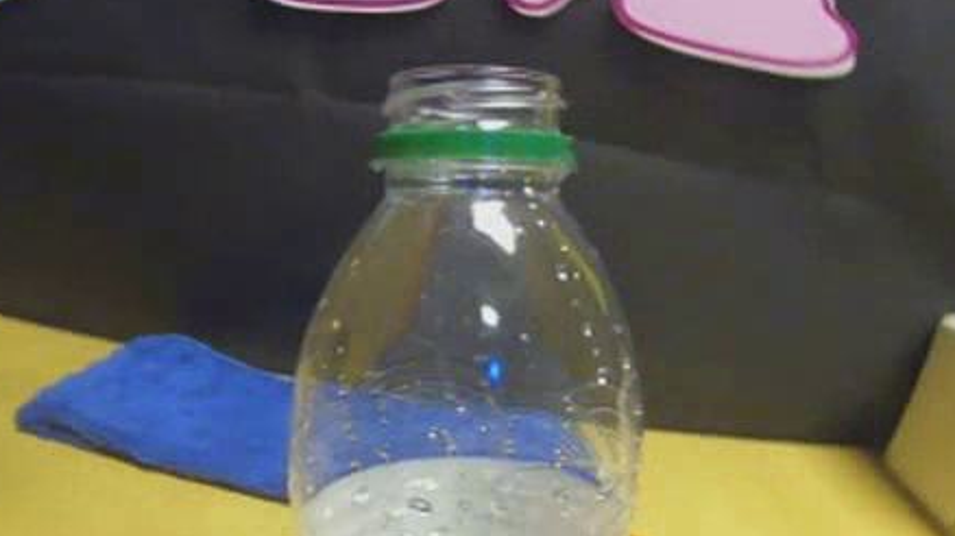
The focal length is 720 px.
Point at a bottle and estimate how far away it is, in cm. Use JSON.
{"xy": [469, 375], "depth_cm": 10.8}
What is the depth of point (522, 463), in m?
0.11
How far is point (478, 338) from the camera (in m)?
0.11
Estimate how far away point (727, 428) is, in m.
0.57
